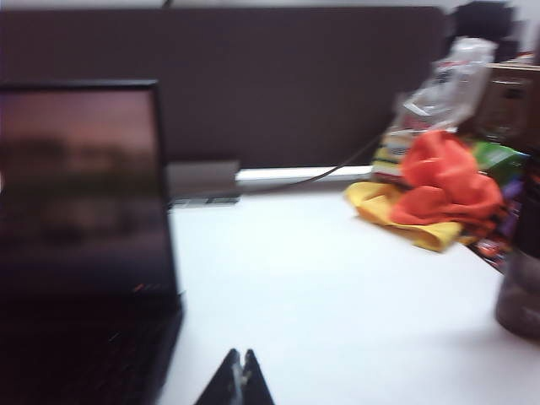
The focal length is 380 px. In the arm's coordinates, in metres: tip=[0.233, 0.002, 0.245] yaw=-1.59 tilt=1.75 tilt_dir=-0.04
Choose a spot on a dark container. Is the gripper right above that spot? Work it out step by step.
Dark container: at (518, 294)
Where the gripper would land: below the picture
Error right in the picture ≈ 0.246 m
Error up in the picture ≈ 0.271 m
Picture right, in the arm's axes = (cos(yaw), sin(yaw)) = (cos(-1.59), sin(-1.59)) = (-0.019, -1.000)
Picture up, in the arm's axes = (-sin(yaw), cos(yaw)) = (1.000, -0.019)
Move = error right · picture right + error up · picture up = 0.246 · (-0.019, -1.000) + 0.271 · (1.000, -0.019) = (0.266, -0.251) m
New position = tip + move = (0.233, 0.002) + (0.266, -0.251) = (0.499, -0.249) m
Distance to move = √(0.266² + (-0.251)²) = 0.366 m
Lined up (within 0.02 m)? 0.366 ≥ 0.02, so no
